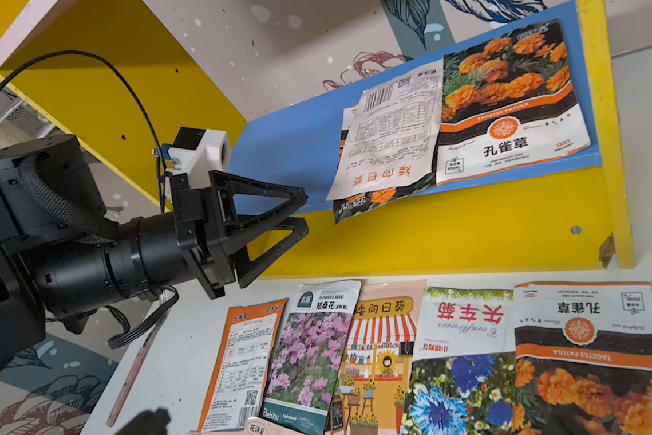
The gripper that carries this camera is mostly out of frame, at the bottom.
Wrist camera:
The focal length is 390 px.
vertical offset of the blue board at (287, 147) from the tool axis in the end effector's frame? The TCP, moving up or down in the tool frame to center on the blue board at (287, 147), needs to go 7.4 centimeters down.
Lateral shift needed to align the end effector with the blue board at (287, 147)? For the blue board at (287, 147): 8.6 centimeters to the left.
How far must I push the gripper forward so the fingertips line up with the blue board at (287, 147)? I'd say 43.4 centimeters.
